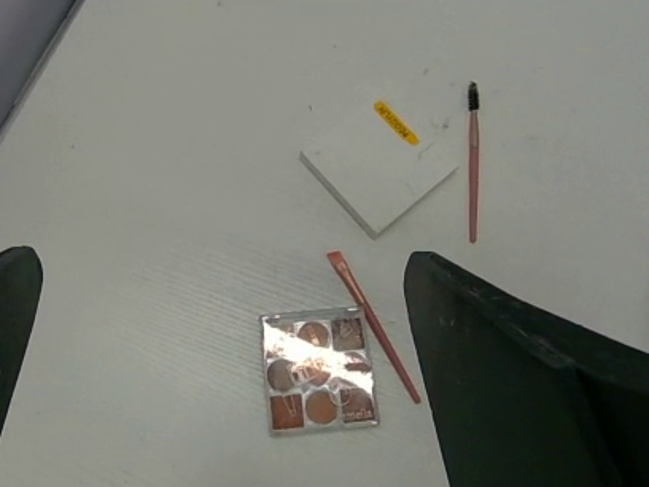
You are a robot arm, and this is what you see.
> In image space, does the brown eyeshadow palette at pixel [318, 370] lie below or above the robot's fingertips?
Below
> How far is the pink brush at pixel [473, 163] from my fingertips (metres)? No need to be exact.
0.32 m
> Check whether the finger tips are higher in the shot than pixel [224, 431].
Yes
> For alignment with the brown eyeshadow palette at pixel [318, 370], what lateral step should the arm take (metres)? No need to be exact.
Right 0.05 m
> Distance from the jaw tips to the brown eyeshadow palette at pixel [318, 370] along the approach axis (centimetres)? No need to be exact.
7 cm
